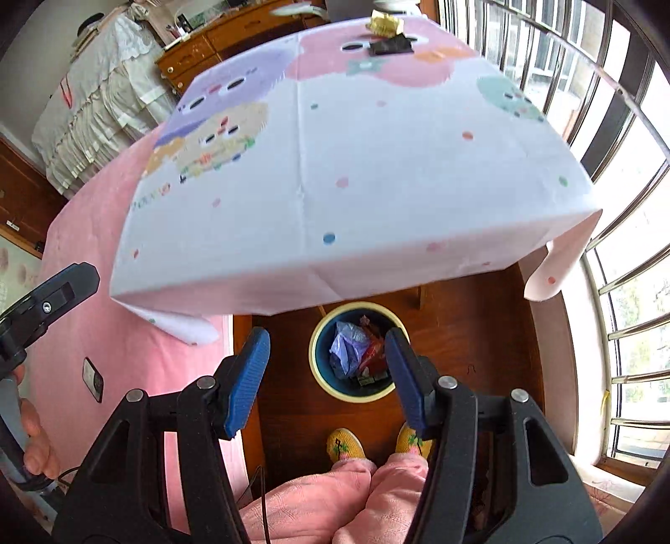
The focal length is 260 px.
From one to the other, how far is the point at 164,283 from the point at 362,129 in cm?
28.8

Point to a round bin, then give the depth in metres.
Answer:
(356, 351), 0.631 metres

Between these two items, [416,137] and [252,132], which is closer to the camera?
[416,137]

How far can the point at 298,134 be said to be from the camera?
283mm

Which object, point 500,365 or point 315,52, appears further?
point 500,365

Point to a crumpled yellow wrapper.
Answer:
(383,21)

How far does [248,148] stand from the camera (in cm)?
29.9

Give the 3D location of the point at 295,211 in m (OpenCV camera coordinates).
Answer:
(-0.030, -0.049, 0.241)

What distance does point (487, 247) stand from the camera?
0.21 metres

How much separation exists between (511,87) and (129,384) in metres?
0.87

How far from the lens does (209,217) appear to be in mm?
272

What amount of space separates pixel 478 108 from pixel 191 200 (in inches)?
15.01

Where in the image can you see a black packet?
(390, 44)

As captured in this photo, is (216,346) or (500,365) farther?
(500,365)

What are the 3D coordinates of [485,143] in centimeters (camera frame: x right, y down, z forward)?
(16.7, -12.6, 21.5)

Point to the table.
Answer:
(377, 176)

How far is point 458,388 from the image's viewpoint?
0.07 metres

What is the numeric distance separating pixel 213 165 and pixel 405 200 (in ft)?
0.83

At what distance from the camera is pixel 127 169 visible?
0.73 m

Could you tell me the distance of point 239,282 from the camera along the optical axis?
24.5cm

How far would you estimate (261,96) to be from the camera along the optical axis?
35.3cm
